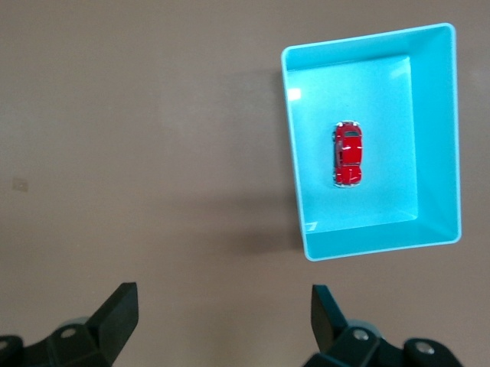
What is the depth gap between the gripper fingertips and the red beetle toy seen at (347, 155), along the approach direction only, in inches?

13.3 inches.

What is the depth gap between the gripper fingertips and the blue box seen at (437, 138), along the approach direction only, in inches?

12.1 inches.

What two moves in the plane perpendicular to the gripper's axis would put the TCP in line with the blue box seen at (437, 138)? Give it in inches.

12.3 inches right, 3.9 inches up.

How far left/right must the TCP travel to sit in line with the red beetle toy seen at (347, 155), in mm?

181 millimetres right.

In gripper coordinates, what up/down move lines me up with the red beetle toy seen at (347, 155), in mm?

70 millimetres up.

